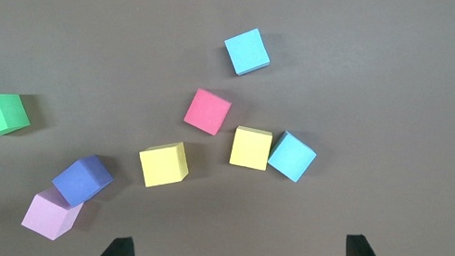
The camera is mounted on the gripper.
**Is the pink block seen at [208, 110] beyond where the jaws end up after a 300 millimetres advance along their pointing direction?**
Yes

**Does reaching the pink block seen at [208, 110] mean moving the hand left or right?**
Left

